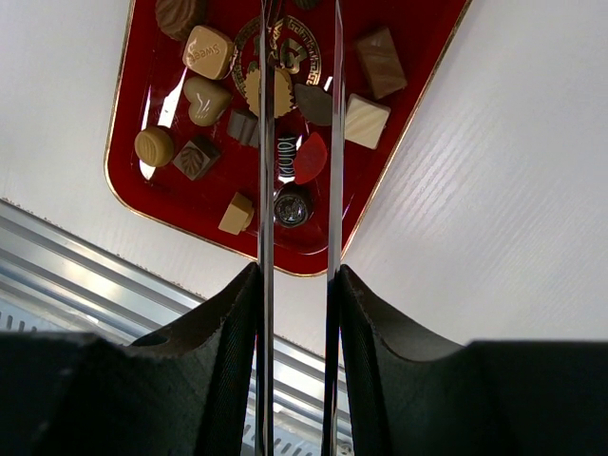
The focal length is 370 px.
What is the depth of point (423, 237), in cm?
25.7
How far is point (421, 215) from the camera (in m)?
0.251
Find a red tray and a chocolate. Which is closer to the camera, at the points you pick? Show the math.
Red tray: at (188, 206), depth ≈ 25.9 cm
Chocolate: at (376, 51), depth ≈ 19.9 cm
Depths: 19.9 < 25.9
Closer to the camera: chocolate
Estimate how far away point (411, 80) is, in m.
0.211
